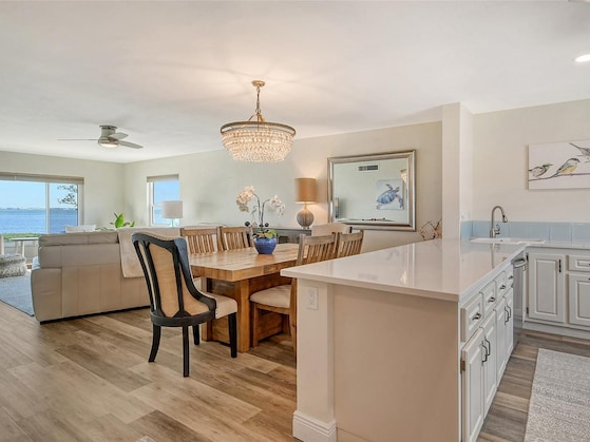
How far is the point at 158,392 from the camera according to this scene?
233 cm

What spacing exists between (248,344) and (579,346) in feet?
9.50

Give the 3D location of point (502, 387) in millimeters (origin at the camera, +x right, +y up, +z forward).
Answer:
(1388, -1113, 2377)

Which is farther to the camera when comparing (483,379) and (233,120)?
(233,120)

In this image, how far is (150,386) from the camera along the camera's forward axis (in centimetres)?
241

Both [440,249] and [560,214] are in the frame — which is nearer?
[440,249]

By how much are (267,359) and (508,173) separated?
326 cm

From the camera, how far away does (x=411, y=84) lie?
3244 mm

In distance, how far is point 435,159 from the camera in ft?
14.6

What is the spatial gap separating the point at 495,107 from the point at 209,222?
5206mm

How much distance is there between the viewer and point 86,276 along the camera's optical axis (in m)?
4.00

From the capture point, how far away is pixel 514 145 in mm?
3924

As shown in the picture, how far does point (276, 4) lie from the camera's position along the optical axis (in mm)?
2012

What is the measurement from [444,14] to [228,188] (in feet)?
17.0

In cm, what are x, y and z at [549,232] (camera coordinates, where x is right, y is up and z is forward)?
(268, -12, 375)

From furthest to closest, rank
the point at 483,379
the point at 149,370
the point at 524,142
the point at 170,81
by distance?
the point at 524,142 → the point at 170,81 → the point at 149,370 → the point at 483,379

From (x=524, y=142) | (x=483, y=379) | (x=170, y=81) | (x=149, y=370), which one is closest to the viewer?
(x=483, y=379)

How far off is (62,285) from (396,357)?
3.71 metres

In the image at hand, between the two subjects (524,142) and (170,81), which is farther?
(524,142)

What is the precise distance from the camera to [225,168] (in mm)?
6804

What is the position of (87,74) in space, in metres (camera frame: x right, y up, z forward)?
(-1.77, 1.25, 3.10)

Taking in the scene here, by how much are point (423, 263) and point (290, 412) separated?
1.15 metres

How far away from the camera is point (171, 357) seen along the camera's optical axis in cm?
292
